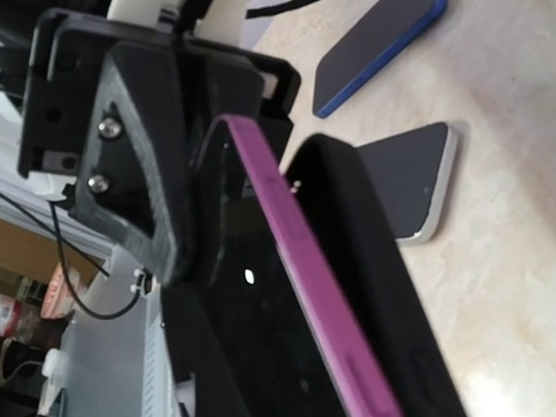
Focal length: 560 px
Q1. How far is the point at <61, 254> from where the picture was taken?
A1. 0.625 m.

Q2. what is distance of the point at <262, 288> to the camera
A2. 0.106 m.

Q3. How far is the point at <502, 153> from where the picture was taken?
A3. 0.266 m.

Q4. Pick the farther one: the point at <466, 20> or the black case at <397, 313>.
A4. The point at <466, 20>.

Q5. Can you tell me which is farther away, the point at <160, 414> or the point at <531, 135>?
A5. The point at <160, 414>.

Q6. The point at <541, 93>: less than 0.2 m from camera? Return a boolean.
A6. False

